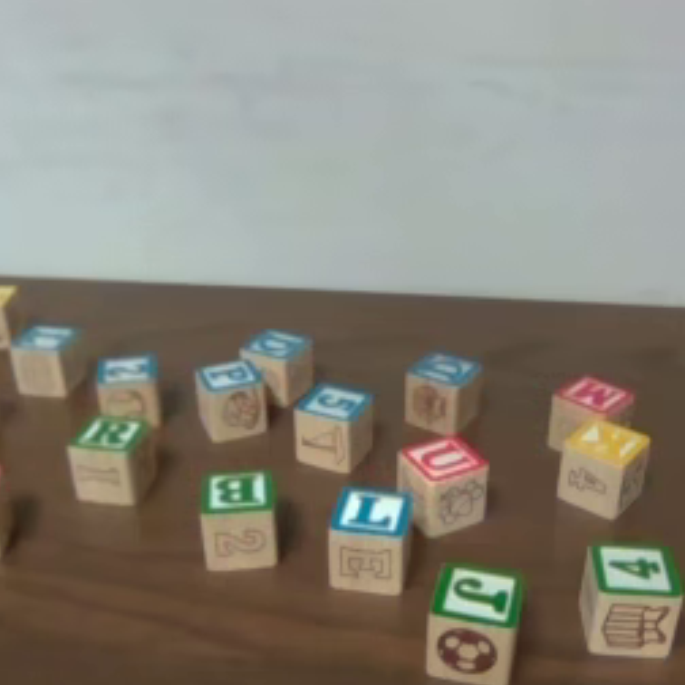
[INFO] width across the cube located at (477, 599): 3.0 centimetres
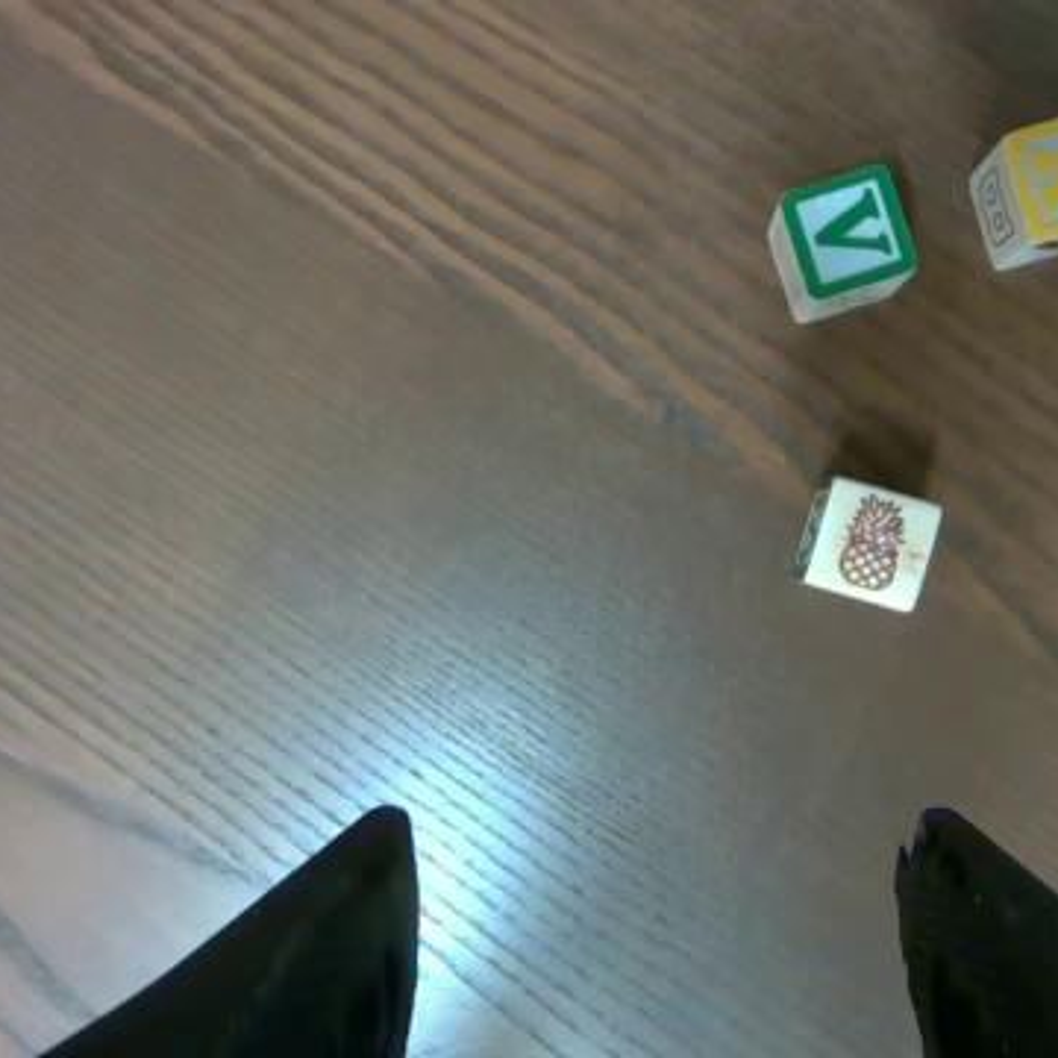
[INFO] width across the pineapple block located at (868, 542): 3.3 centimetres
